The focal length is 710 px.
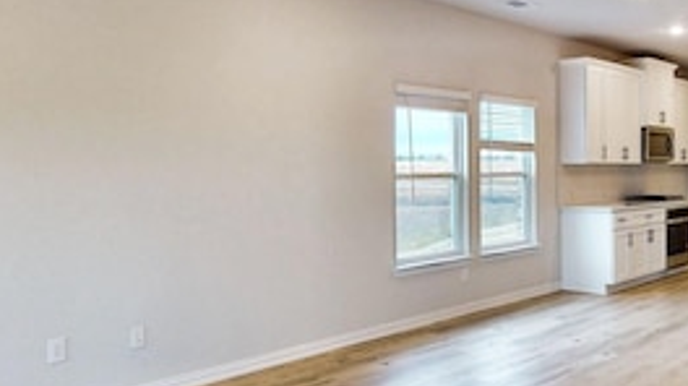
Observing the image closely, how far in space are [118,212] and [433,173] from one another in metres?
2.52

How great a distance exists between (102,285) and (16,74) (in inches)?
45.4

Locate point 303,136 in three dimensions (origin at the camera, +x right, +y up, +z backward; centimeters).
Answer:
(-23, 38, -497)

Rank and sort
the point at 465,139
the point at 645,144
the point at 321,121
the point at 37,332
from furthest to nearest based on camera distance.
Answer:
the point at 645,144 > the point at 465,139 > the point at 321,121 > the point at 37,332

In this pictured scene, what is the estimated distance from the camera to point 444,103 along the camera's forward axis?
584cm

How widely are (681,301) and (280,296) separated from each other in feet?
12.2

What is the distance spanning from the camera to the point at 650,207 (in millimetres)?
7009

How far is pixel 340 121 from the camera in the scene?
5.15 metres

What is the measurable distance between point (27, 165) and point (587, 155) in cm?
480

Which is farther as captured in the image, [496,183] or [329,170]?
[496,183]

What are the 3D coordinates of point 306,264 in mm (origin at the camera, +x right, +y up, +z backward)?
(-206, -477, -5003)

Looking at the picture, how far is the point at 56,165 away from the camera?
404 cm

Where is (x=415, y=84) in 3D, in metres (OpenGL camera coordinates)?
(0.59, 0.85, -5.58)

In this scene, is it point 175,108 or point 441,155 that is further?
point 441,155

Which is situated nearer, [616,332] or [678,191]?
[616,332]

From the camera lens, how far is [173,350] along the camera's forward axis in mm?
4463

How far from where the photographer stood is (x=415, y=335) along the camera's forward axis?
543 cm

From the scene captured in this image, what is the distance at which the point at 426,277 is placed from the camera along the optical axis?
5.75 metres

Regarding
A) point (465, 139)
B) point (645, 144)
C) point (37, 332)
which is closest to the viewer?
point (37, 332)

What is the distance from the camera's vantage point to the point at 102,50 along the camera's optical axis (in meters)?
4.16

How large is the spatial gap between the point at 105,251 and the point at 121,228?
0.14 meters

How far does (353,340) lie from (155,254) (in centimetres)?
158

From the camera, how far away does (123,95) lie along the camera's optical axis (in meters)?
4.24
